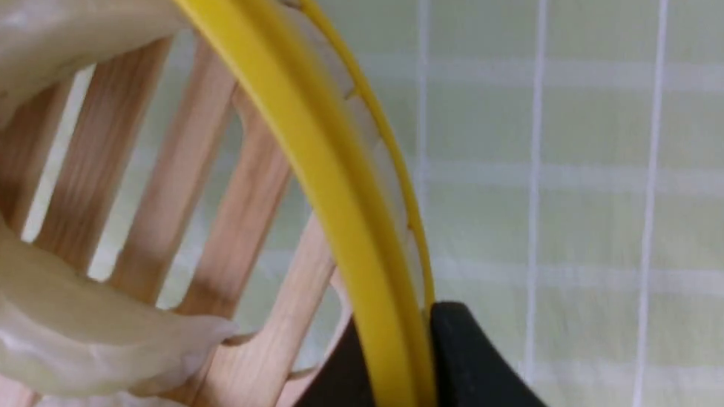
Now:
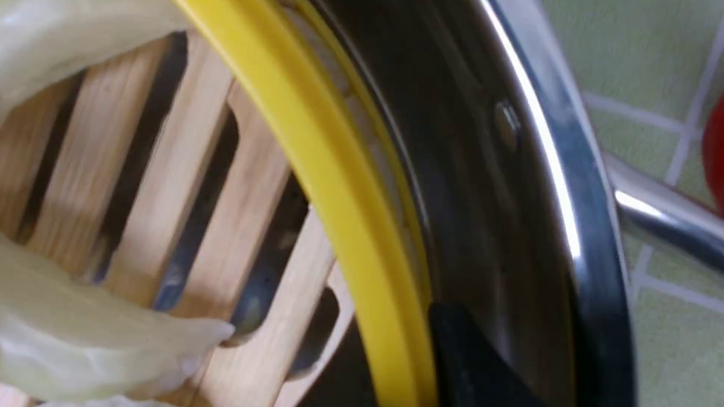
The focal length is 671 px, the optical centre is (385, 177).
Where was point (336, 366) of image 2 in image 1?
on the gripper
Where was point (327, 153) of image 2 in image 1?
moved
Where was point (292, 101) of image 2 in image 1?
moved
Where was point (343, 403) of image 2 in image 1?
on the gripper
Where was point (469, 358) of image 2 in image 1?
on the gripper
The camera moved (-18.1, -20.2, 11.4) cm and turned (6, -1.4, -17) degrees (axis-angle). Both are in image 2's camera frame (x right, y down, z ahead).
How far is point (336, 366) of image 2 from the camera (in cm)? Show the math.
Match in image 1: it moves with the camera, so can't triangulate
Estimated depth ~ 9.0 cm
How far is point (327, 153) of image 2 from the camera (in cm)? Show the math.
Match in image 1: it moved, so can't triangulate
Estimated depth ~ 7.5 cm
